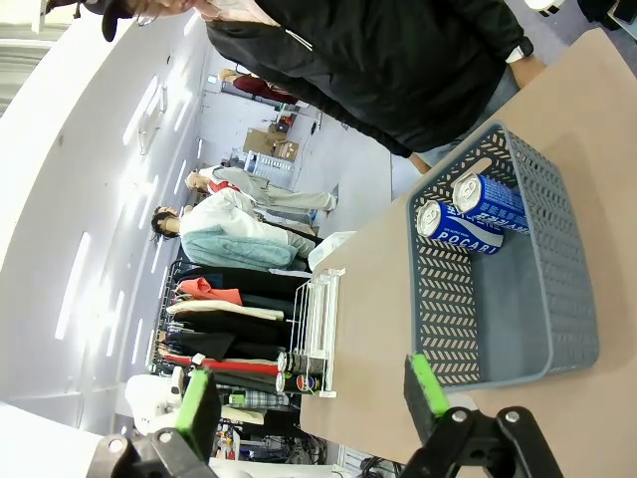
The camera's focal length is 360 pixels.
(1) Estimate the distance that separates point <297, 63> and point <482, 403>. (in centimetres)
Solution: 66.1 centimetres
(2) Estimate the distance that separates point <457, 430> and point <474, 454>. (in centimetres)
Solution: 1.2 centimetres
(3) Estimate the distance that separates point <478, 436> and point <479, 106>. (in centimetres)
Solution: 74.3 centimetres
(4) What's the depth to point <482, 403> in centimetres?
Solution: 46.6 centimetres
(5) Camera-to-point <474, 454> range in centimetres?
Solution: 8.5 centimetres
